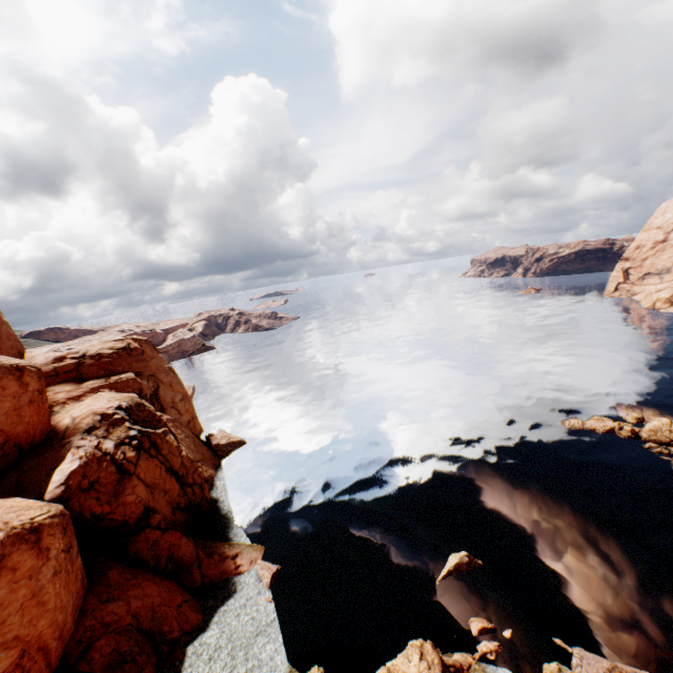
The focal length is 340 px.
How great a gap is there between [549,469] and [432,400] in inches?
882

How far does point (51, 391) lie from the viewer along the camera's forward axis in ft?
136

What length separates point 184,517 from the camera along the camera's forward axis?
116ft

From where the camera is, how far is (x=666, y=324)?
75500mm

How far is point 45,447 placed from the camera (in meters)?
30.0

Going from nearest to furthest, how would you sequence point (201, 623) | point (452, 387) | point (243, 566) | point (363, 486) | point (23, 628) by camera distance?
point (23, 628), point (201, 623), point (243, 566), point (363, 486), point (452, 387)

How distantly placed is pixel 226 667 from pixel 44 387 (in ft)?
93.4

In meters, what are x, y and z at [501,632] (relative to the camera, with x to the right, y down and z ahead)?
(11.25, 20.23, 23.00)

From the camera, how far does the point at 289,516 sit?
36.8m

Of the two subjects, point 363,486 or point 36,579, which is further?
point 363,486

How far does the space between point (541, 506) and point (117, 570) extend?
122 ft

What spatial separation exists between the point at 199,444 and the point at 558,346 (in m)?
73.8

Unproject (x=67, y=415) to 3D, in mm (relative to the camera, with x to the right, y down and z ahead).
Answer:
(-27222, 8044, 34094)

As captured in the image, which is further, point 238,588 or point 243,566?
point 243,566

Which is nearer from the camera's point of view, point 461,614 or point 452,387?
point 461,614

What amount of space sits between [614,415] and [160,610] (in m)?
55.0

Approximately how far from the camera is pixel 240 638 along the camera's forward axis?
2456cm

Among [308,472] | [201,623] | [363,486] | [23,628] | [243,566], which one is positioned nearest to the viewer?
[23,628]

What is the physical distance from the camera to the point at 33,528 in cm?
2072

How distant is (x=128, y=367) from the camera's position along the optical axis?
4959cm

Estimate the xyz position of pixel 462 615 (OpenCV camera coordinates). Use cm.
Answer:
(911, 2025, 2441)

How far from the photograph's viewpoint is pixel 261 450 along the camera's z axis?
5128cm

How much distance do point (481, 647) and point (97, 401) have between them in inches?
1547
